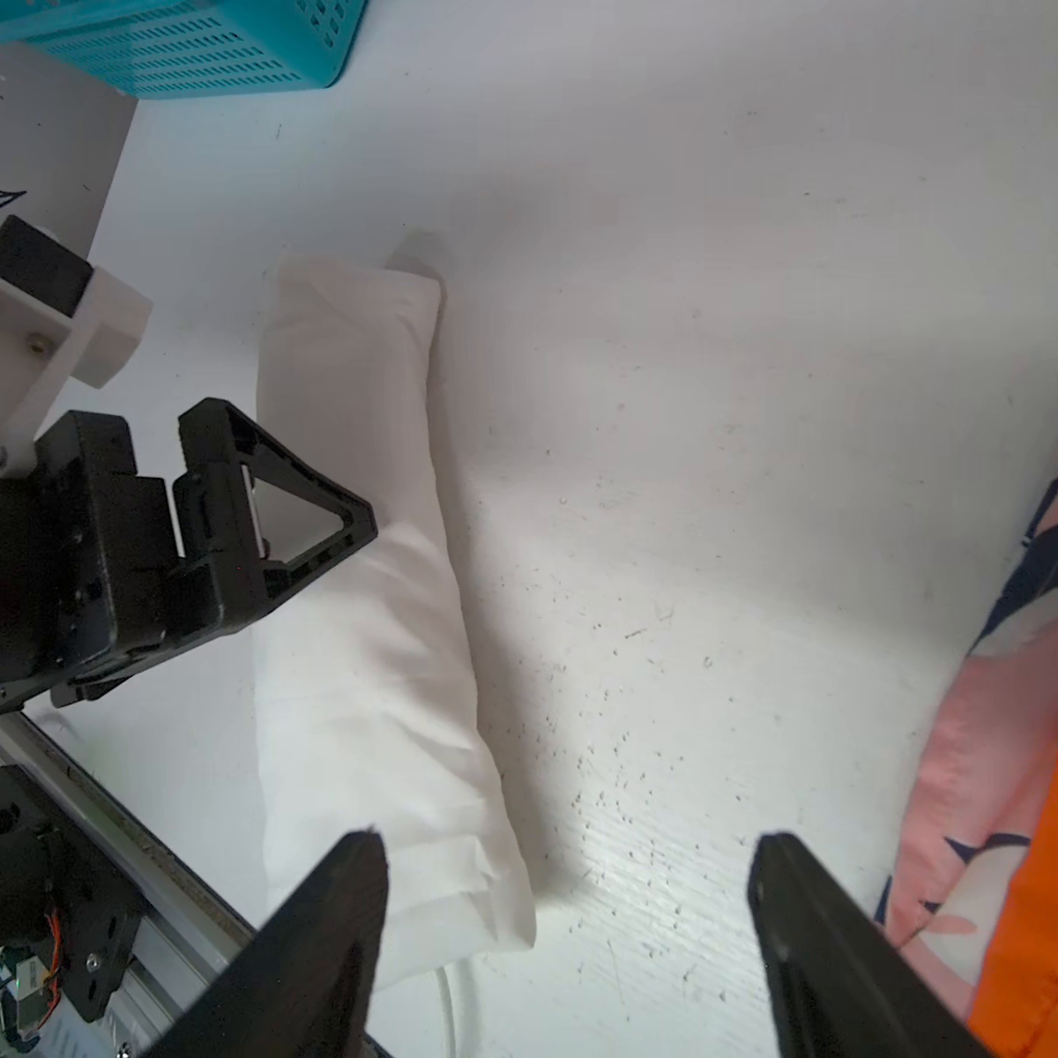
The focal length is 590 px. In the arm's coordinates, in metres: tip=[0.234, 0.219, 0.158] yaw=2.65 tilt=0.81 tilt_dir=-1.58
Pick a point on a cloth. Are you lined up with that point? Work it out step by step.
Cloth: pixel (371, 751)
Spot straight below the gripper: (740, 754)
Gap right in the image ≈ -0.134 m
Gap up in the image ≈ 0.000 m
Image right, in the arm's axes = (cos(yaw), sin(yaw)) = (cos(2.65), sin(2.65)) = (-0.882, 0.472)
Image up, in the arm's axes = (-sin(yaw), cos(yaw)) = (-0.472, -0.882)
Move = gap right × image right + gap up × image up = -0.134 × (-0.882, 0.472) + 0.000 × (-0.472, -0.882) = (0.118, -0.063) m
Goal = tip + move = (0.234, 0.219) + (0.118, -0.063) = (0.352, 0.156) m
Length of the move = √(0.118² + (-0.063)²) = 0.134 m
Lined up (within 0.02 m)? 0.134 ≥ 0.02, so no
